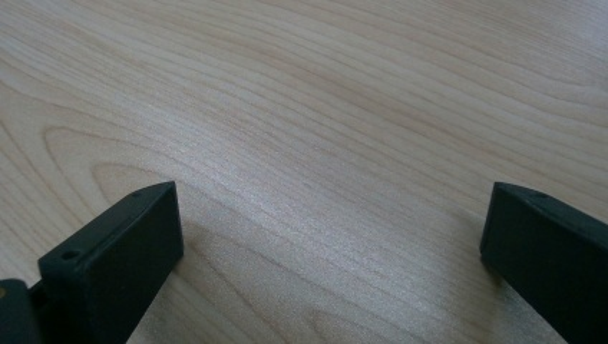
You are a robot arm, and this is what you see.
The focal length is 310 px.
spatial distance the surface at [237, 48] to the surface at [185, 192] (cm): 6.9
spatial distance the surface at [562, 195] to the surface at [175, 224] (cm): 12.3
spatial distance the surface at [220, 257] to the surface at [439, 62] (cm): 11.6
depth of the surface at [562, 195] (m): 0.104
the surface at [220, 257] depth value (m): 0.096
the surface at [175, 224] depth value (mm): 81
